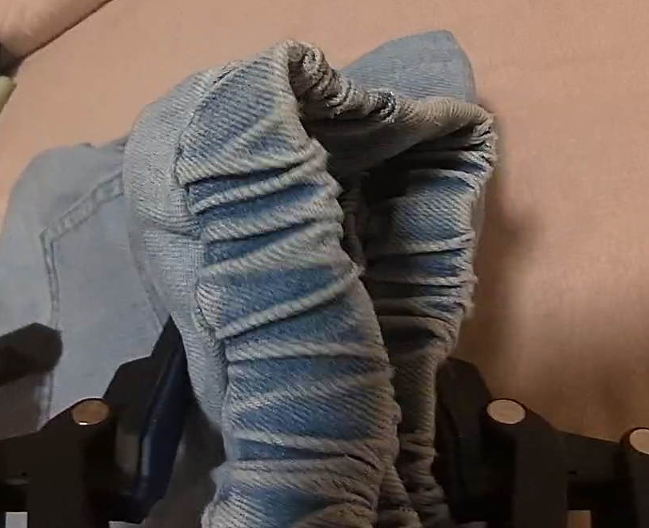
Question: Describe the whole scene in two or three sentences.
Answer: A light blue denim garment with a bunched, elasticated band lies on a pinkish-beige fabric surface. The band is raised and folded over in the middle of the view. Black gripper parts with round metallic fasteners reach in from the lower left and lower right.

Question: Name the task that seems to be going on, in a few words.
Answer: Handling or folding a denim garment

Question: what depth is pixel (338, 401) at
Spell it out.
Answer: seventy-seven millimetres

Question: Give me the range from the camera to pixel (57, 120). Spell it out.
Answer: three hundred fifty-seven millimetres

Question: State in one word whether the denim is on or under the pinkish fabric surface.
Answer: On

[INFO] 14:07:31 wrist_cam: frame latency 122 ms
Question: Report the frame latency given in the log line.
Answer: 122 ms

